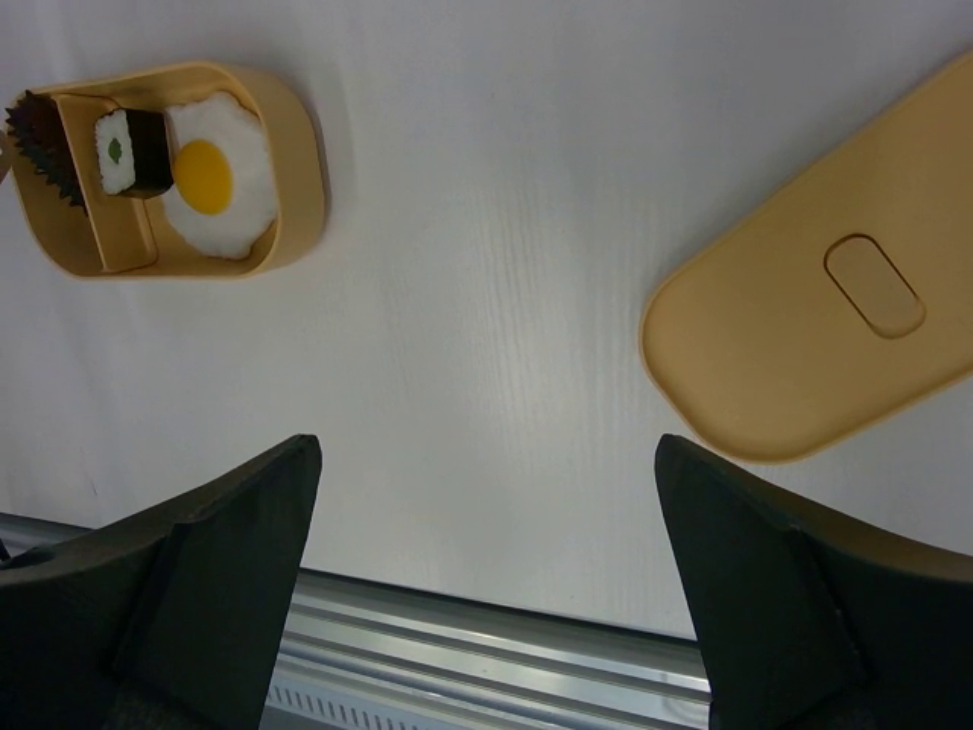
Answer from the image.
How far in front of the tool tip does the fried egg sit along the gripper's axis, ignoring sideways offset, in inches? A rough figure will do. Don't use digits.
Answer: eight inches
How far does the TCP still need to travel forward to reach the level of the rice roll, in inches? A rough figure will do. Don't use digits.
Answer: eight inches
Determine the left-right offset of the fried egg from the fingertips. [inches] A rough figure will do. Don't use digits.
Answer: left by six inches
